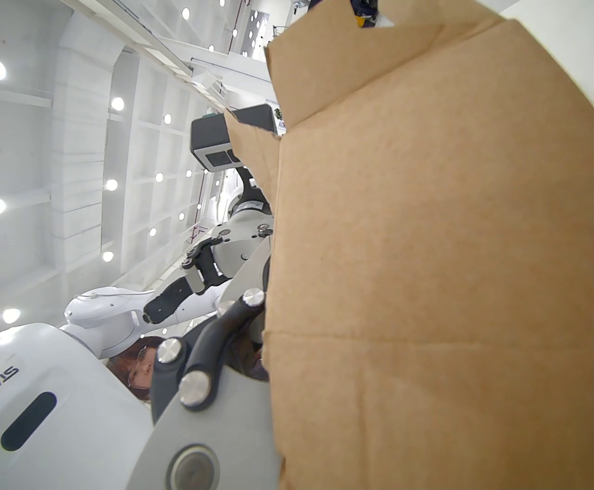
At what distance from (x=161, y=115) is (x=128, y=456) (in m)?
6.18

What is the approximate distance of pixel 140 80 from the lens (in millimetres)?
4125

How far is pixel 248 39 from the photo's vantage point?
19.071 feet

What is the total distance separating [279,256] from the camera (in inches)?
2.81

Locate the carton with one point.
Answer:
(417, 255)

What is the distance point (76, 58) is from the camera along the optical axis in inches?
117.73

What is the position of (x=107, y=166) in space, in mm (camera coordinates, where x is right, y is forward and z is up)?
(-3588, 4248, 1376)

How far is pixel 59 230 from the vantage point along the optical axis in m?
3.62

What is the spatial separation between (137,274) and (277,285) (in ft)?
21.64

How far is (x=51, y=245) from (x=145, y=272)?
87.64 inches

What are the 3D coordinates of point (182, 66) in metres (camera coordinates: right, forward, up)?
(-2.180, 4.358, 3.479)

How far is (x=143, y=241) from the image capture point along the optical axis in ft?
17.92

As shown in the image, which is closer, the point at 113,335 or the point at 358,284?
the point at 358,284

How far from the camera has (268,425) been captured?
0.173 feet

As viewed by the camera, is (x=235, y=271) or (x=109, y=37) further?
(x=109, y=37)

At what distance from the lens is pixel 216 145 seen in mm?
169

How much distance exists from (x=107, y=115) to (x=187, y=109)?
224.9 centimetres

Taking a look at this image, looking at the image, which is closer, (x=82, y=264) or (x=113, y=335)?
(x=113, y=335)
